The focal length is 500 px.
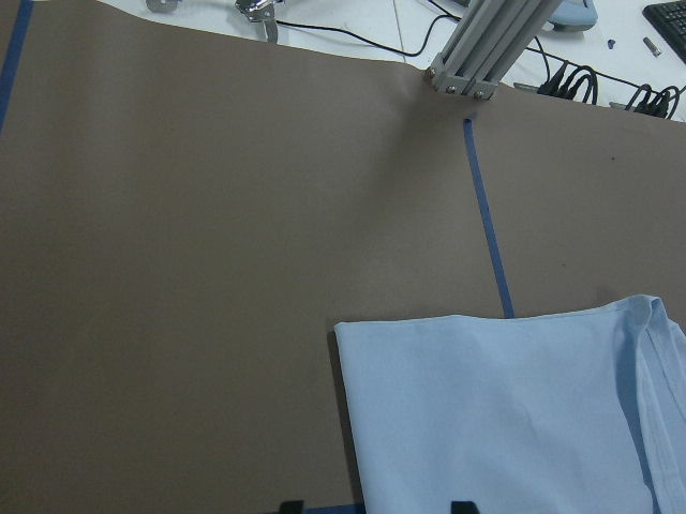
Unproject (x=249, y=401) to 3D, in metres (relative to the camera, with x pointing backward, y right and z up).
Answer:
(-0.326, -0.062, -0.092)

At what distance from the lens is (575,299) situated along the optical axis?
450mm

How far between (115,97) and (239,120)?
0.097 m

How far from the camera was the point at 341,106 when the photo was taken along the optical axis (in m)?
0.464

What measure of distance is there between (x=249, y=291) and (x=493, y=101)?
347 millimetres

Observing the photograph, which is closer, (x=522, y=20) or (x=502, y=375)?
(x=502, y=375)

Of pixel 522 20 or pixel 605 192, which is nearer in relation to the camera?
pixel 522 20

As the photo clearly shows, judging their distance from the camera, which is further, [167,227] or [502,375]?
[502,375]

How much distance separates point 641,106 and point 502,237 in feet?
1.427

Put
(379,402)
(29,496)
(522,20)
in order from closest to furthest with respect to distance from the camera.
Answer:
(29,496), (379,402), (522,20)

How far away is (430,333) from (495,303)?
72 mm

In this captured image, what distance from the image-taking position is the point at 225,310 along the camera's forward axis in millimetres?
348

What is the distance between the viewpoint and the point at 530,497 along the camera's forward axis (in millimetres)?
356

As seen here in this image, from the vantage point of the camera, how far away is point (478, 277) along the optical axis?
0.427 metres

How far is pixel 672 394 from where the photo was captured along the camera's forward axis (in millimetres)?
433

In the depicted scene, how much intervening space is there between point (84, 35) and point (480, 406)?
43.4 centimetres

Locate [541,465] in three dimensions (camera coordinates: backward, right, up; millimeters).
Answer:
(-369, 147, -153)

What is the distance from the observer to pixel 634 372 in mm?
432

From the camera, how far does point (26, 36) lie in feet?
1.284

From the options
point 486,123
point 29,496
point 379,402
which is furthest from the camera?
point 486,123

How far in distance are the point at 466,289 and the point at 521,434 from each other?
0.119 meters

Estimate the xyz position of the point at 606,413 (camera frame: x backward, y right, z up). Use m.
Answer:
(-0.405, 0.214, -0.126)

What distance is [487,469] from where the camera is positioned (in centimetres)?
35.5
